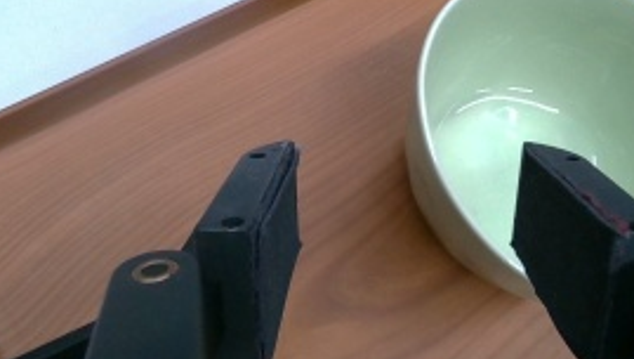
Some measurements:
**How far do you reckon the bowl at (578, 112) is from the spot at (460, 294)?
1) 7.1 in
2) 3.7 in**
2) 3.7 in

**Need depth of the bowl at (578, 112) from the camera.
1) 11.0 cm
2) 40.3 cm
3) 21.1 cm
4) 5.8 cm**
3) 21.1 cm

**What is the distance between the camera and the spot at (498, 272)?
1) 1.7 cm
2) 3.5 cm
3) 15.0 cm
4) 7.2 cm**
3) 15.0 cm

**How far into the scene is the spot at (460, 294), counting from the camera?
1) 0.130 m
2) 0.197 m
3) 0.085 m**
2) 0.197 m

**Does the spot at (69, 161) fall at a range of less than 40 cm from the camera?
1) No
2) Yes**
2) Yes

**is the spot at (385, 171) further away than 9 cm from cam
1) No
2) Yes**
2) Yes

